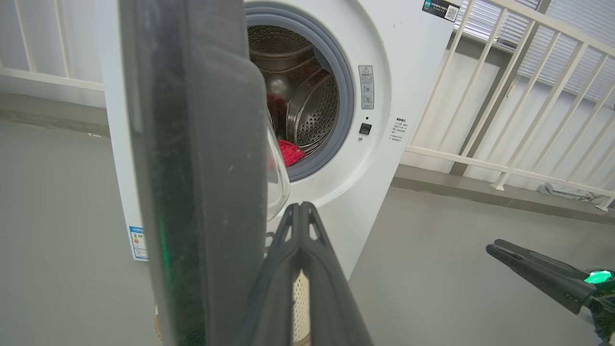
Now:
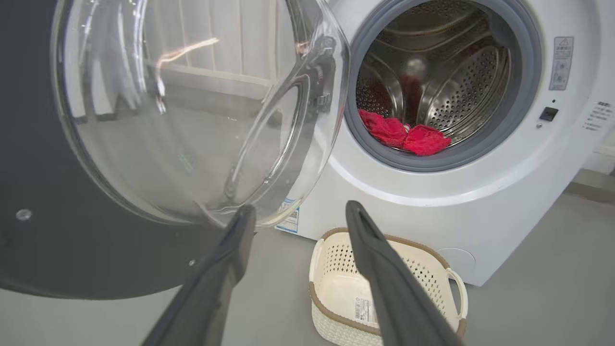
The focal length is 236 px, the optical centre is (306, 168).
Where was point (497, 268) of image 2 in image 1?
[354, 262]
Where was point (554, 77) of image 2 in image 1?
[364, 98]
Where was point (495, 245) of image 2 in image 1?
[348, 242]
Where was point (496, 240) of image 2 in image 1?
[348, 238]
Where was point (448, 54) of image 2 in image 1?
[304, 77]
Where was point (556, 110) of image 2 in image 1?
[370, 126]
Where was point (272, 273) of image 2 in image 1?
[128, 314]
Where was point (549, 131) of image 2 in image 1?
[368, 142]
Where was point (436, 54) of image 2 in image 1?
[294, 76]
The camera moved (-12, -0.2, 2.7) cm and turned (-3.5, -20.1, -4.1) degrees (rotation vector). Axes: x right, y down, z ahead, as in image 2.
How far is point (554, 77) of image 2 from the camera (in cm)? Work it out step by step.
In image 1: (364, 98)
Lens distortion: too large to triangulate
Depth by eye ~ 34.2 cm
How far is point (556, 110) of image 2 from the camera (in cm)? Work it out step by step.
In image 1: (370, 126)
Lens distortion: too large to triangulate
Depth by eye ~ 36.1 cm
